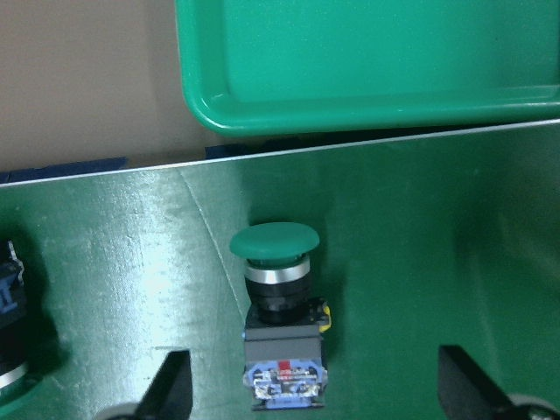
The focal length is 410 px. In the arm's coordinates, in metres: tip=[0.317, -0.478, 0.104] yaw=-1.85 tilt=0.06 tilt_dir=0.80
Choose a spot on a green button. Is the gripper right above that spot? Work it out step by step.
Green button: at (267, 242)
Where the gripper would land: (311, 349)
Gap right in the image ~ -0.018 m
Gap up in the image ~ 0.043 m
Image right, in the arm's axes = (cos(yaw), sin(yaw)) = (cos(-1.85), sin(-1.85)) = (-0.276, -0.961)
Image up, in the arm's axes = (-sin(yaw), cos(yaw)) = (0.961, -0.276)
Move = gap right * image right + gap up * image up = -0.018 * (-0.276, -0.961) + 0.043 * (0.961, -0.276) = (0.046, 0.005) m
Goal = tip + move = (0.317, -0.478) + (0.046, 0.005) = (0.363, -0.473) m
Distance to move = sqrt(0.046**2 + 0.005**2) = 0.046 m
Lined up (within 0.02 m)? 0.046 >= 0.02, so no
